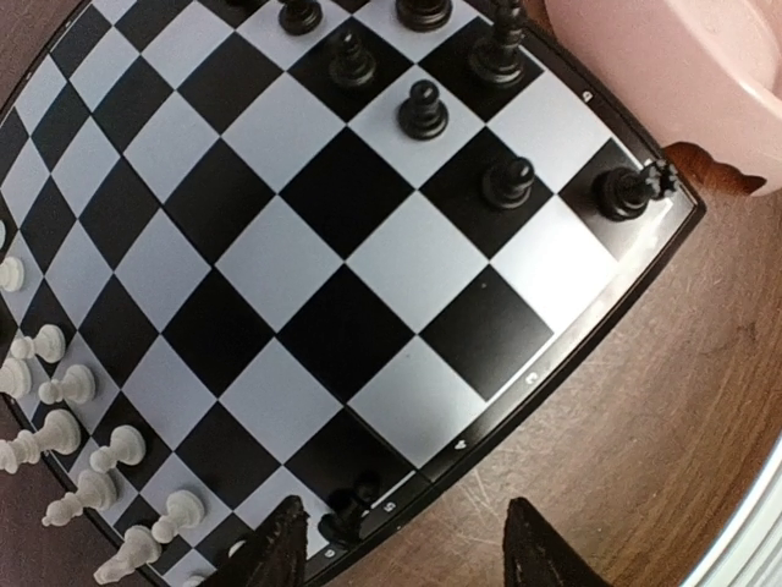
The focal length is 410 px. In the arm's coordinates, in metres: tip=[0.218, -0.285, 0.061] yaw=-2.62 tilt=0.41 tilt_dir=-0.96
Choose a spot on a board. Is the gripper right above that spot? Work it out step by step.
Board: pixel (286, 281)
Going straight down, the gripper lands at: (411, 464)
Offset right in the picture ~ -0.040 m
Offset up in the picture ~ 0.060 m
Picture right, in the arm's axes = (cos(yaw), sin(yaw)) = (cos(-2.62), sin(-2.62)) = (-0.867, -0.498)
Picture up, in the arm's axes = (-sin(yaw), cos(yaw)) = (0.498, -0.867)
Move = offset right * picture right + offset up * picture up = -0.040 * (-0.867, -0.498) + 0.060 * (0.498, -0.867) = (0.065, -0.032) m
Goal = tip + move = (0.218, -0.285) + (0.065, -0.032) = (0.283, -0.317) m
Length of the move = sqrt(0.065**2 + (-0.032)**2) = 0.072 m
Lined up (within 0.02 m)? 0.072 >= 0.02, so no
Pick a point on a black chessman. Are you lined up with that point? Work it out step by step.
Black chessman: pixel (422, 115)
Going straight down, the gripper lands at: (411, 464)
Offset right in the picture ~ 0.003 m
Offset up in the picture ~ 0.108 m
Picture right, in the arm's axes = (cos(yaw), sin(yaw)) = (cos(-2.62), sin(-2.62)) = (-0.867, -0.498)
Picture up, in the arm's axes = (-sin(yaw), cos(yaw)) = (0.498, -0.867)
Move = offset right * picture right + offset up * picture up = 0.003 * (-0.867, -0.498) + 0.108 * (0.498, -0.867) = (0.051, -0.095) m
Goal = tip + move = (0.218, -0.285) + (0.051, -0.095) = (0.269, -0.380) m
Length of the move = sqrt(0.051**2 + (-0.095)**2) = 0.108 m
Lined up (within 0.02 m)? 0.108 >= 0.02, so no
